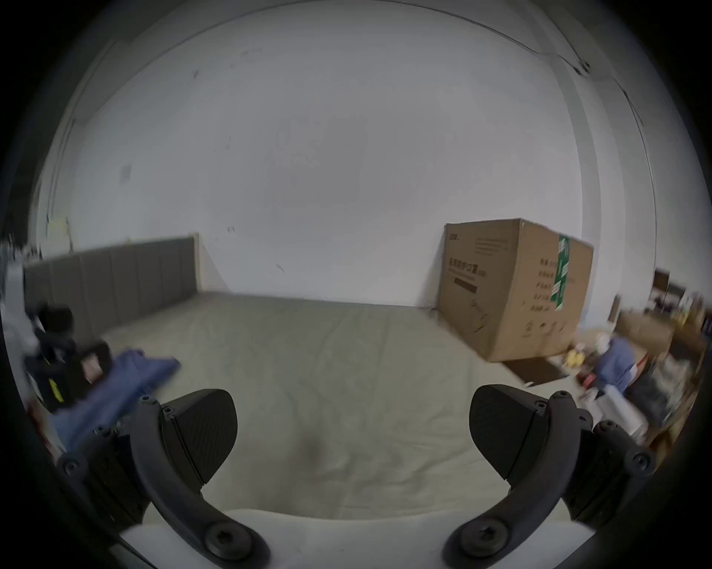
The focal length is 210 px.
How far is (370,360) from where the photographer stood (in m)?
0.597

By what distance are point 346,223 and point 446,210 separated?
1.864ft

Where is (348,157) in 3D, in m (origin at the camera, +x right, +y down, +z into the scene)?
(-0.043, -0.689, 1.003)

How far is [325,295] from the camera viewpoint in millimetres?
1182

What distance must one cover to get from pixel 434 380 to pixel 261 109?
160.8cm

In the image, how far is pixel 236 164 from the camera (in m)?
0.997

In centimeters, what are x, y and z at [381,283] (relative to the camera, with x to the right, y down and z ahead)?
(13.9, -0.9, 117.1)

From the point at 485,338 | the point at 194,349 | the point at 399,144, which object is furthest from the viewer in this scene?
the point at 399,144

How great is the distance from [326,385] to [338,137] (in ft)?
3.823

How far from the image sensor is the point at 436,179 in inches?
40.33

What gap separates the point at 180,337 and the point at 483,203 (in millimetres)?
1586

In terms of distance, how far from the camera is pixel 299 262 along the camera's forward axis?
1.142 meters

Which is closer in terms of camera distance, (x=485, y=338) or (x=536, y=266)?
(x=536, y=266)

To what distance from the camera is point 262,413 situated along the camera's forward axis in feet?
1.147

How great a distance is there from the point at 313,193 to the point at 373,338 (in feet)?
2.643

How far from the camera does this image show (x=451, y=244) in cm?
102.6

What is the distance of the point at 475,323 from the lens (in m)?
0.738

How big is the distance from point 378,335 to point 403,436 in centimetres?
44.2

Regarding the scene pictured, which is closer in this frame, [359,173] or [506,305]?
[506,305]

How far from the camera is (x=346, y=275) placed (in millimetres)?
1159

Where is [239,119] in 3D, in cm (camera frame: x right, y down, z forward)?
(-73.7, -104.7, 91.6)

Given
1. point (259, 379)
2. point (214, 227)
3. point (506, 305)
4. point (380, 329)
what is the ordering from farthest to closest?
point (214, 227) > point (380, 329) > point (506, 305) > point (259, 379)

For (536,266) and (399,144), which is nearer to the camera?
(536,266)
